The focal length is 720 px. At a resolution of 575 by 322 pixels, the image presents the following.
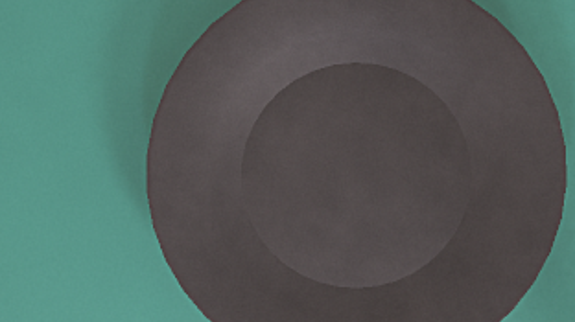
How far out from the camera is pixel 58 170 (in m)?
0.446

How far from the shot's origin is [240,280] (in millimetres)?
437

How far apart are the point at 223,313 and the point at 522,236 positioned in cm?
18.3

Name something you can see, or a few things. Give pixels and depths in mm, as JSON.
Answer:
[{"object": "plate", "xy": [356, 172], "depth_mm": 429}]

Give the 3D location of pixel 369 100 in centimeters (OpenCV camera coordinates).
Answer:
(4.8, -3.5, 42.1)

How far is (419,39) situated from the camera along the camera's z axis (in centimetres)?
40.5

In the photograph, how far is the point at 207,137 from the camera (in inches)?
16.68

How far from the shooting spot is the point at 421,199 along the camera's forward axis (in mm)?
429

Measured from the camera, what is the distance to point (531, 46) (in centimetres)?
41.2

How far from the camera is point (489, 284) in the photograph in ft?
1.384

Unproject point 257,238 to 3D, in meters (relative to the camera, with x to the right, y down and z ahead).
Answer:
(-0.018, 0.047, 0.440)

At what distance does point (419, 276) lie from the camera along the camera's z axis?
1.432 feet
